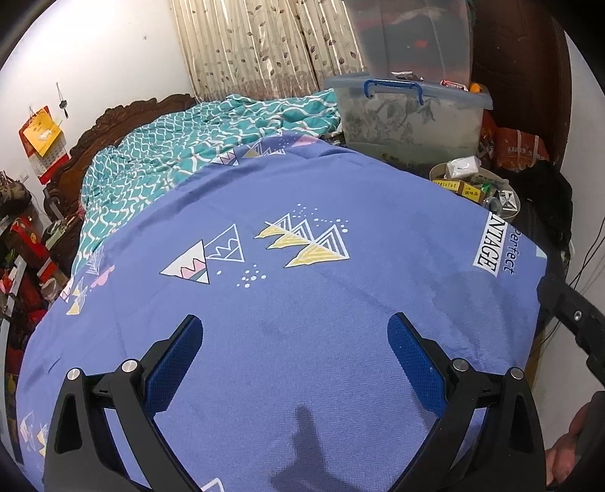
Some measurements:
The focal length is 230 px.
- camera to the teal patterned quilt at (170, 151) distance pls
Tell me briefly.
- About 44.1 inches.
- From this vantage point, how far off is pixel (292, 417)? Tell me briefly.
- About 6.3 inches from the camera.
- Distance from camera to pixel (199, 257): does it exceed 6 inches? Yes or no?
- Yes.
- How long would a straight line from pixel (236, 131) to the blue cloth at (303, 295) be? Tell me briefly.
- Around 38.3 inches.
- camera distance: the blue cloth at (303, 295) less than pixel (361, 235)? Yes or no?
- Yes.
- Estimate the distance between the camera and pixel (236, 131). Tell me briefly.
- About 37.2 inches.
- Compute the depth of pixel (183, 142) in camera coordinates. Tell me briefly.
- Depth: 46.4 inches.
- Pixel (454, 172) is how far from the camera? Answer in a sentence.
- That's 13.0 inches.
